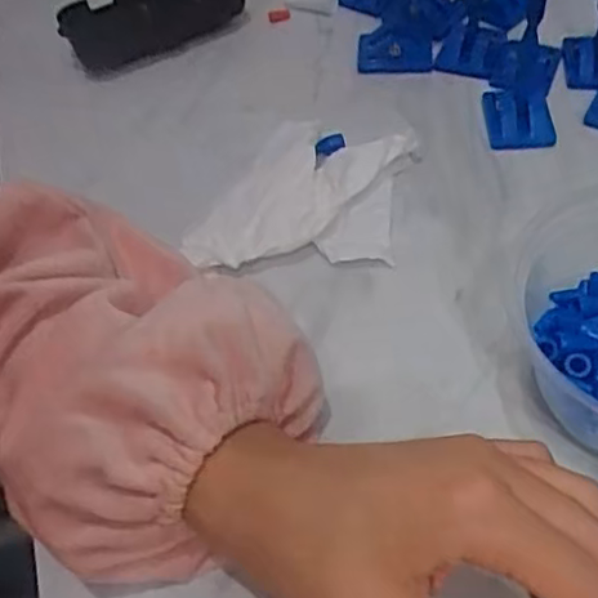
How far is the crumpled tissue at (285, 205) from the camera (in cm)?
38.5
